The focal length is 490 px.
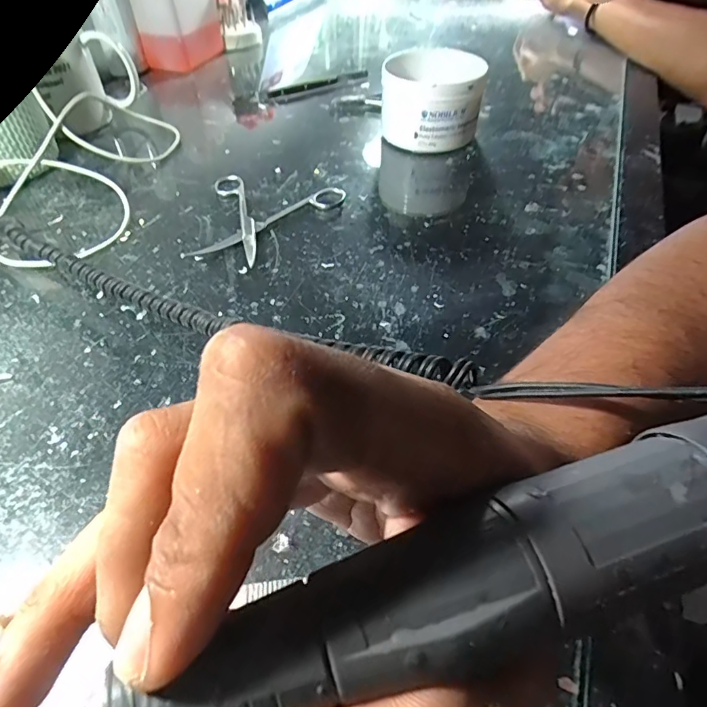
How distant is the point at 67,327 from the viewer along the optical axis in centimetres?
30.6

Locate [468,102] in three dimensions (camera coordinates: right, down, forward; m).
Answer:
(0.098, -0.216, 0.419)

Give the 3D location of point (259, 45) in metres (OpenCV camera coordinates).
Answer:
(-0.136, -0.447, 0.688)

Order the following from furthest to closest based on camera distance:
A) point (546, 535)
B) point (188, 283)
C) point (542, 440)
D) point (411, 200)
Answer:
point (411, 200)
point (188, 283)
point (542, 440)
point (546, 535)

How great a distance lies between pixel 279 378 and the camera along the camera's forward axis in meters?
0.069

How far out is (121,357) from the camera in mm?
287

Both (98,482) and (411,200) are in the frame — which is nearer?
(98,482)

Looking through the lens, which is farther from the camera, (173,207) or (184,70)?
(184,70)

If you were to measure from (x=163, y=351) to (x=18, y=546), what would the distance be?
0.397ft

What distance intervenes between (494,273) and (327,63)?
0.974 metres

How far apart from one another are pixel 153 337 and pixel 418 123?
294mm

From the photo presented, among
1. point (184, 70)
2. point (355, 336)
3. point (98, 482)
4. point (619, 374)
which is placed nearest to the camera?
point (619, 374)

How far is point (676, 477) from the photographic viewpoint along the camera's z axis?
9.3 centimetres

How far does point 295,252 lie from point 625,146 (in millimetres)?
321

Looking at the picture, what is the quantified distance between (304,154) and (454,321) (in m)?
0.248

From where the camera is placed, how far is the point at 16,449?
9.65 inches

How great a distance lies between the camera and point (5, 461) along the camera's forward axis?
241mm

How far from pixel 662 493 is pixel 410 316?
222 millimetres

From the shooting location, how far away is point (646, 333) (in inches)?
7.82

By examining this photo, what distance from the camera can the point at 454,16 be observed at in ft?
2.526

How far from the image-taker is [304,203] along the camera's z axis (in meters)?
0.393

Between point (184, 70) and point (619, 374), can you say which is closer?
point (619, 374)

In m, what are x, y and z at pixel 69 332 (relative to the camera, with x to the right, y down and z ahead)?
(-0.180, -0.014, 0.303)
